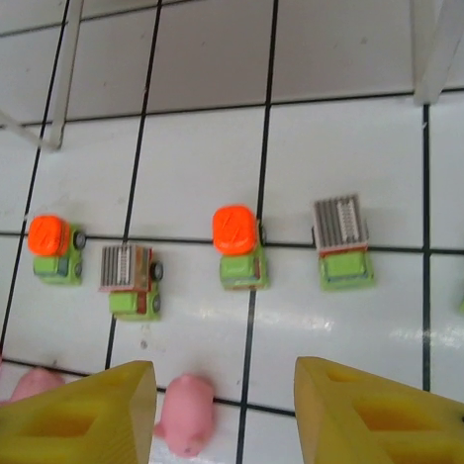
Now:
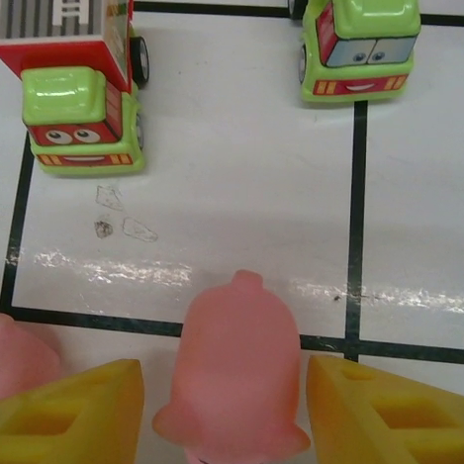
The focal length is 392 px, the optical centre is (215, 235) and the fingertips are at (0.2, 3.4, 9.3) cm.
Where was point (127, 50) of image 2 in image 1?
[147, 275]
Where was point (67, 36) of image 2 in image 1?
[121, 285]
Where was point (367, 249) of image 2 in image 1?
[252, 361]
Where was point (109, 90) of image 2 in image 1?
[139, 297]
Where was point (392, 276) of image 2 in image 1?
[262, 374]
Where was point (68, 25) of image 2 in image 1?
[122, 281]
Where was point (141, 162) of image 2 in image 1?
[157, 317]
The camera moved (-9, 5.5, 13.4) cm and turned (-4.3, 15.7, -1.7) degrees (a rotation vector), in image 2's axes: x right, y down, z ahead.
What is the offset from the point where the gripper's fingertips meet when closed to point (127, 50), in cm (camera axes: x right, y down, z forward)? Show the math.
Same point in image 1: (147, 275)
Lens distortion: small
Corrected for the turn = (147, 275) rotated by (4.3, -15.7, 1.7) degrees = (27, 244)
Disparity in y = 244 - 50 = 194 px
Pixels from centre = 244 - 235 = 9 px
Depth = (focal length · move down - pixels from centre · move ahead) / disparity = (392 · 5.5 - 9 · 13.4) / 194 = (2156 - 120.6) / 194 = 2035.4 / 194 = 10.5 cm
Right of the camera = (x - centre x) · depth / focal length = (127 - 215) · 10.5 / 392 = -2.4 cm
Down from the camera = (y - centre y) · depth / focal length = (50 - 235) · 10.5 / 392 = -5.0 cm
Offset = (right, down, depth) - fingertips = (-2.4, -5.0, 10.5) - (0.2, 3.4, 9.3) = (-2.6, -8.4, 1.2) cm
Between the fingers? no
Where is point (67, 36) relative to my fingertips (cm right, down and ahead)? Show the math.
Same point in image 1: (121, 285)
Lens distortion: small
Corrected for the turn = (121, 285) rotated by (4.3, -15.7, 1.7) degrees = (-4, 254)
Disparity in y = 254 - 36 = 218 px
Pixels from centre = 254 - 235 = 19 px
Depth = (focal length · move down - pixels from centre · move ahead) / disparity = (392 · 5.5 - 19 · 13.4) / 218 = (2156 - 254.6) / 218 = 1901.4 / 218 = 8.7 cm
Right of the camera = (x - centre x) · depth / focal length = (67 - 215) · 8.7 / 392 = -3.3 cm
Down from the camera = (y - centre y) · depth / focal length = (36 - 235) · 8.7 / 392 = -4.4 cm
Offset = (right, down, depth) - fingertips = (-3.3, -4.4, 8.7) - (0.2, 3.4, 9.3) = (-3.5, -7.8, -0.6) cm
Between the fingers? no
